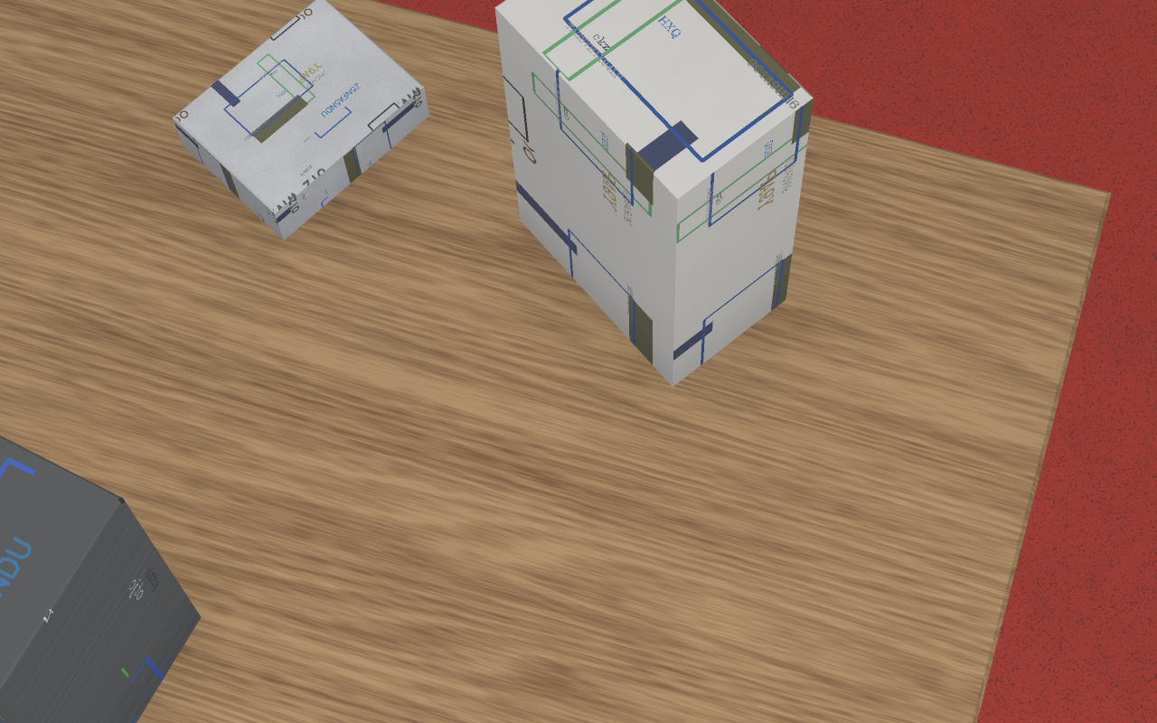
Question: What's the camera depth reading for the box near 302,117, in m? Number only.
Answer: 0.912

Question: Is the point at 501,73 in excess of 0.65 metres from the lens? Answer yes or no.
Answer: yes

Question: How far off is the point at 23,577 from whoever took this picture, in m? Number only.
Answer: 0.714

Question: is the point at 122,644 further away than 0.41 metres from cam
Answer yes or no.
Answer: yes

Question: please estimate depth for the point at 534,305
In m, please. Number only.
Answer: 0.903

